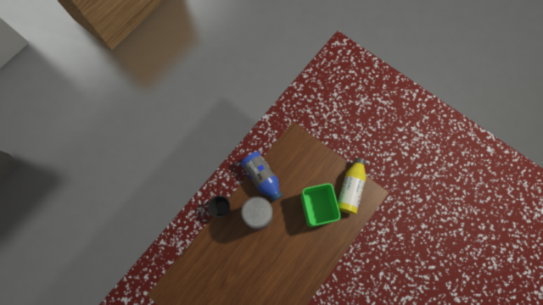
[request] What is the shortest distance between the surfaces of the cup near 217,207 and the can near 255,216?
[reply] 1.4 inches.
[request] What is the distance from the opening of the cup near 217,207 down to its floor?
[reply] 1.7 inches.
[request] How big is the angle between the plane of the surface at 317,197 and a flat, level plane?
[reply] 0°.
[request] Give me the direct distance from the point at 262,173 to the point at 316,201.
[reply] 6.7 inches.
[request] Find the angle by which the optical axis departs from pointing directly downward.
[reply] 15°.
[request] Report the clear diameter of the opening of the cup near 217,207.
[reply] 2.1 inches.
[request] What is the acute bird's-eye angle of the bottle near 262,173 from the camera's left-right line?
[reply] 55°.
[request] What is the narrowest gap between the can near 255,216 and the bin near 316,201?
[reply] 3.3 inches.
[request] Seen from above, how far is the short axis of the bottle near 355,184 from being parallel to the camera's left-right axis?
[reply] 19°.
